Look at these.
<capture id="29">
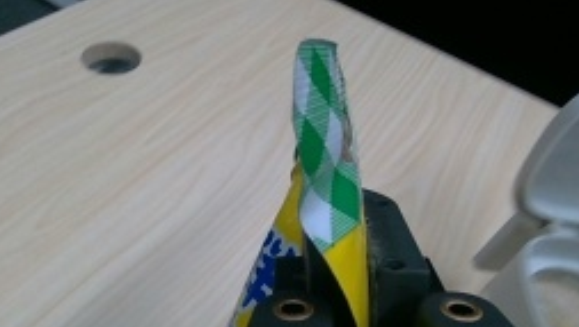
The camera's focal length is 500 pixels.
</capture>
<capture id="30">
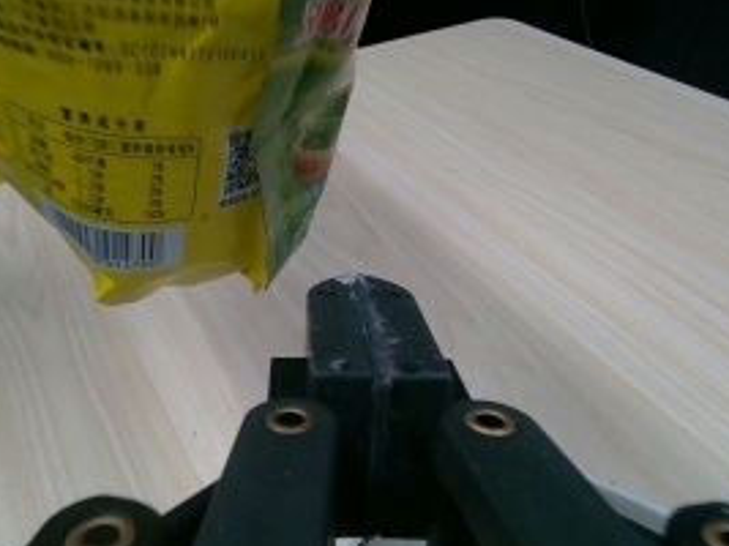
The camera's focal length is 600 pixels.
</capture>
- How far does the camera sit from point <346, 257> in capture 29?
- 3in
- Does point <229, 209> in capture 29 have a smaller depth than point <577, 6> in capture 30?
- yes
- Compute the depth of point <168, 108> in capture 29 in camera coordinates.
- 16in
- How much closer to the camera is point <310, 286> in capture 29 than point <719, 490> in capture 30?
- 6in
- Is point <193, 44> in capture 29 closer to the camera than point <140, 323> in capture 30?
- no
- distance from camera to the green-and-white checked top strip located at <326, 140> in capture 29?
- 4in
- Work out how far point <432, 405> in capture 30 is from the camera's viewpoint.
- 3in
